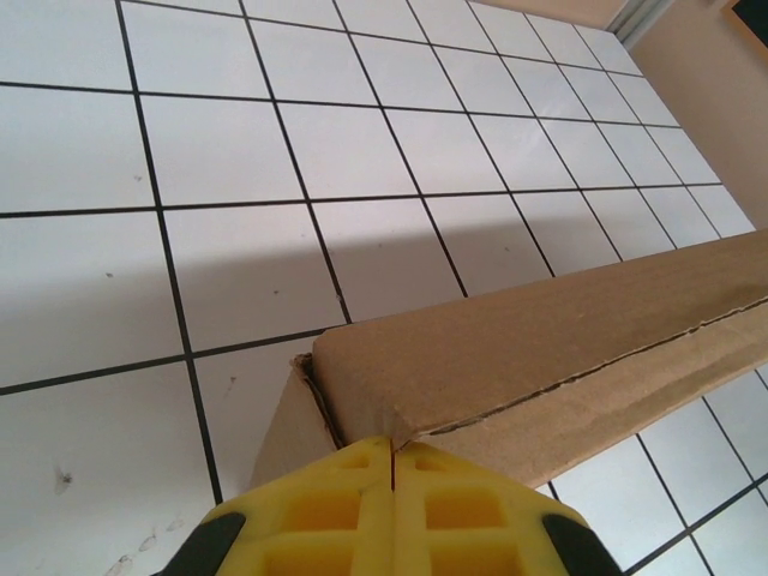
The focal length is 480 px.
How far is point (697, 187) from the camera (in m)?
0.597
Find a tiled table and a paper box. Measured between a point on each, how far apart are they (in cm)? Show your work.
Tiled table: at (240, 156), depth: about 33.9 cm
Paper box: at (540, 360), depth: about 12.1 cm
Difference across the image: about 18.2 cm
Depth difference = 33.9 - 12.1 = 21.8 cm
Distance = sqrt(difference across the image^2 + depth difference^2) = sqrt(18.2^2 + 21.8^2) = 28.4 cm
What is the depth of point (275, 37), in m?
0.416
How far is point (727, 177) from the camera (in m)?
0.680
